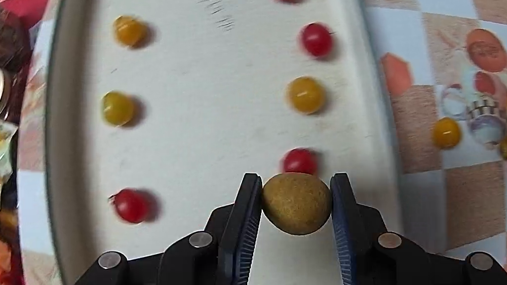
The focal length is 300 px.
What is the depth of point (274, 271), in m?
0.168
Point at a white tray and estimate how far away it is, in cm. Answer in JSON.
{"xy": [209, 82], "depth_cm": 19.0}
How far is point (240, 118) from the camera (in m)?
0.187
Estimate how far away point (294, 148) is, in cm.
18.7
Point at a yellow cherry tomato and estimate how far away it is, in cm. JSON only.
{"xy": [445, 131], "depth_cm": 19.0}
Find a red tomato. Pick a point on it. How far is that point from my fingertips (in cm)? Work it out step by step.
Where the fingertips would meet: pixel (295, 183), depth ≈ 13.1 cm
Red tomato: pixel (299, 160), depth ≈ 17.1 cm
Ahead = object depth - fingertip depth = 17.1 - 13.1 = 4.0 cm
Right of the fingertips ≈ 0.2 cm
Down from the fingertips ≈ -0.3 cm
Total distance = sqrt(ahead^2 + right^2 + down^2) = sqrt(4.0^2 + 0.2^2 + (-0.3)^2) = 4.0 cm
